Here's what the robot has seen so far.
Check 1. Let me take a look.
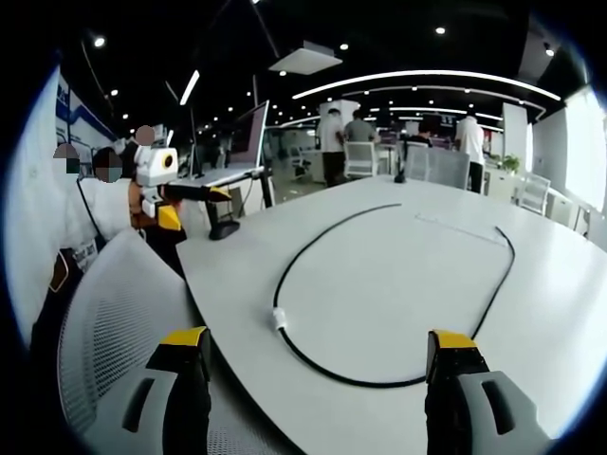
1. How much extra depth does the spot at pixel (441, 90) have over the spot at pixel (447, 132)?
0.94 meters
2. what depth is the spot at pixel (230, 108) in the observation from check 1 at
4.10 meters
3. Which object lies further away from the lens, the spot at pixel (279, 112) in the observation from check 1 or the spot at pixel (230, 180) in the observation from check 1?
The spot at pixel (279, 112) in the observation from check 1
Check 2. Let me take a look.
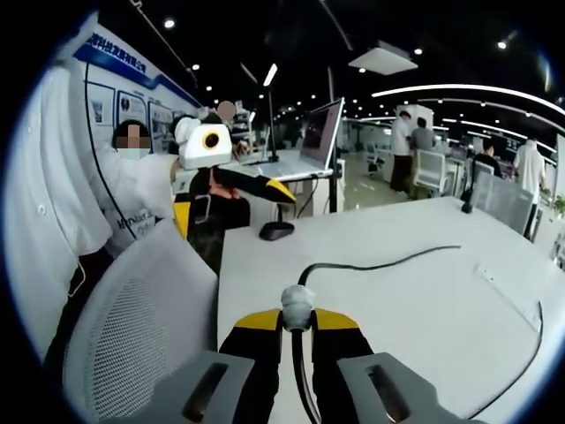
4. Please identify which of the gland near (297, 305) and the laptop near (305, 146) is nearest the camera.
The gland
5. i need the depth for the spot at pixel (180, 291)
0.26 meters
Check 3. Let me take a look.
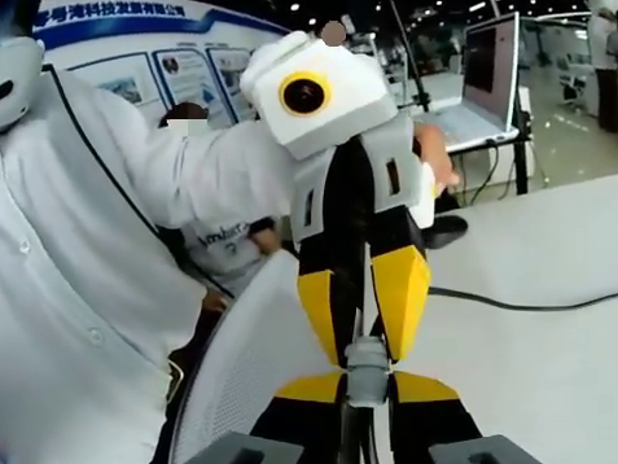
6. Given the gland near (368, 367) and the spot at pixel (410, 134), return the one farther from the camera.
The spot at pixel (410, 134)
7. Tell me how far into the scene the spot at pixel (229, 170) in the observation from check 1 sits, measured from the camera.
0.73 meters
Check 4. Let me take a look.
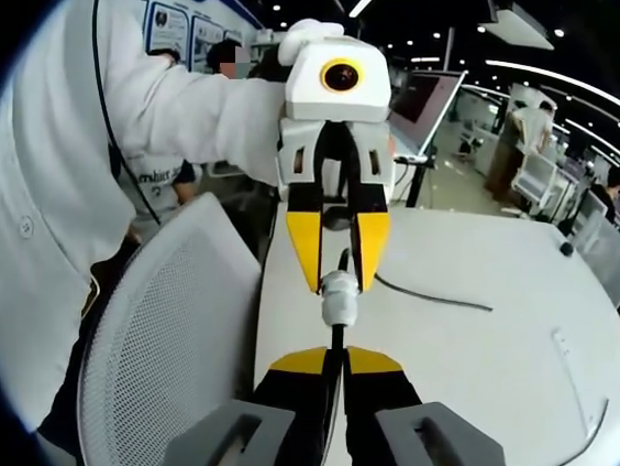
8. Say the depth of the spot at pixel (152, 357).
0.17 meters
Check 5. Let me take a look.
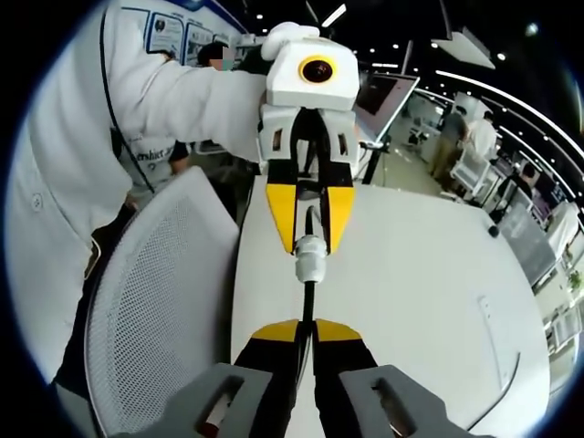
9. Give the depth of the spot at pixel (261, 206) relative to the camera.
0.44 meters
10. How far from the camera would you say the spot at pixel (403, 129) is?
3.82 meters
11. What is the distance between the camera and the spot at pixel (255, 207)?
0.43 meters
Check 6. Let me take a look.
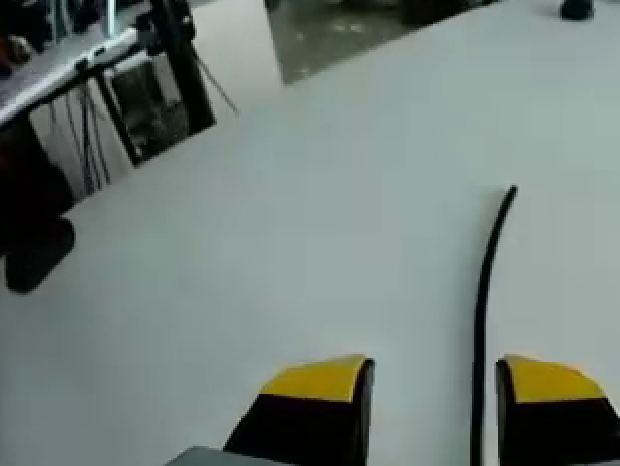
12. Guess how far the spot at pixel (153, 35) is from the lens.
0.45 meters
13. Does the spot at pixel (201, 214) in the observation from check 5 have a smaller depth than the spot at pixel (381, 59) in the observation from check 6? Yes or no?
Yes
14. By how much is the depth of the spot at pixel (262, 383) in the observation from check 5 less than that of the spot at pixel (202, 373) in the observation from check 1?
0.02 meters
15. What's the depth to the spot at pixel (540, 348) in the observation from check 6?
0.20 meters
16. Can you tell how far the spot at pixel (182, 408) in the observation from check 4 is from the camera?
0.16 meters
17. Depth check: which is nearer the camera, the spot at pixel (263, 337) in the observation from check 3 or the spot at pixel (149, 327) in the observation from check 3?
The spot at pixel (149, 327) in the observation from check 3
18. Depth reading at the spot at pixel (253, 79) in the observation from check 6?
1.84 meters
